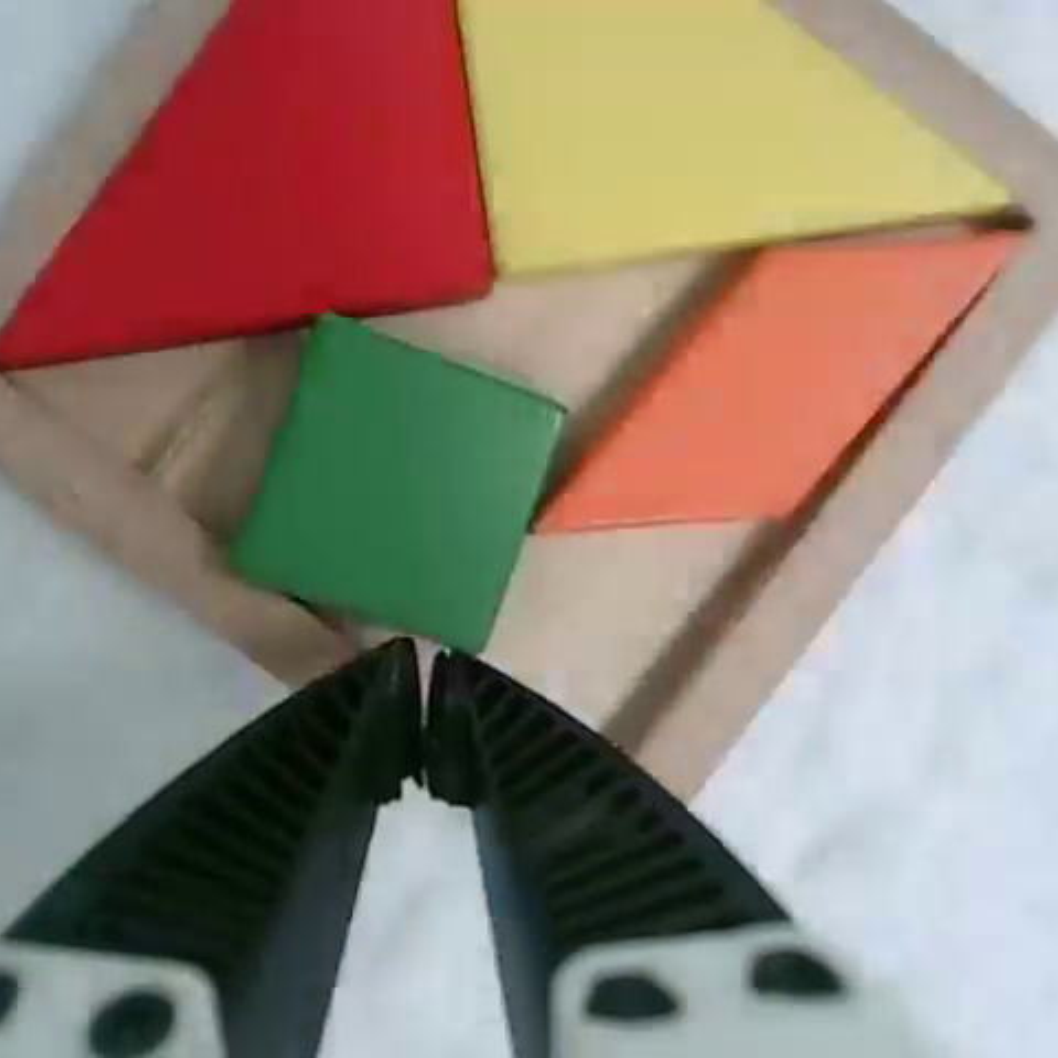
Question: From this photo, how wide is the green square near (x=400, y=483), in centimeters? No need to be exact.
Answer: Around 4 cm across.

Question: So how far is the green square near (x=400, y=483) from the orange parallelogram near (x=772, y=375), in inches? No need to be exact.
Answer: ~2 in

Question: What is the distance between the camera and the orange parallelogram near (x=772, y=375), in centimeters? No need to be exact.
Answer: It's 13 cm away.

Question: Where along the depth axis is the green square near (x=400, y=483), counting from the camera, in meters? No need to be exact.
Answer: 0.13 m from the camera.

